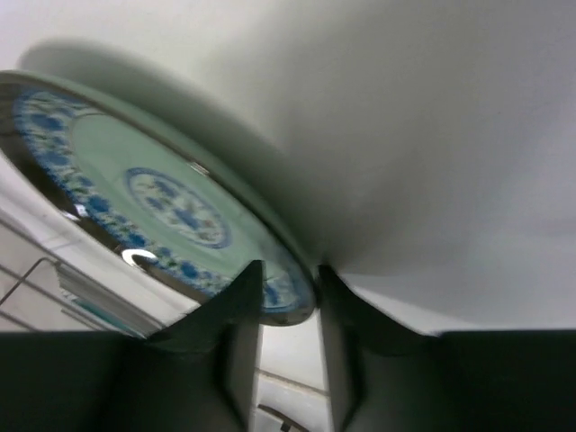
depth of the spot at pixel 290,224
Use m. No need to be exact. Answer in JSON. -> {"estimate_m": 0.13}
Locate the small teal patterned round plate and estimate the distance from the camera (m). Answer in JSON. -> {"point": [171, 202], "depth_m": 0.15}
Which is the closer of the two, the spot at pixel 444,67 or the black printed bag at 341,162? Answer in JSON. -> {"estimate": null}
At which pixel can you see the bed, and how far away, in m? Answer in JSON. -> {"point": null, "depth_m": null}
